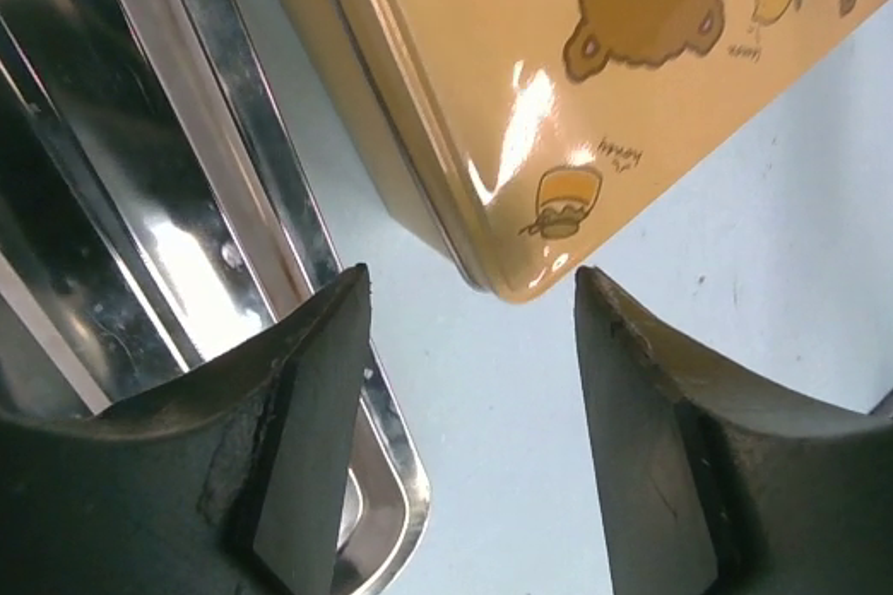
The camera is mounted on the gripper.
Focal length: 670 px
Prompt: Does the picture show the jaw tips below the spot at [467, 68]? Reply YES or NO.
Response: YES.

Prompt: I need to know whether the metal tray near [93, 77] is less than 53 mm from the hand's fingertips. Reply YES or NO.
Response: NO.

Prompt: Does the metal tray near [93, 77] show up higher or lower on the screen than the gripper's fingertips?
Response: Higher.

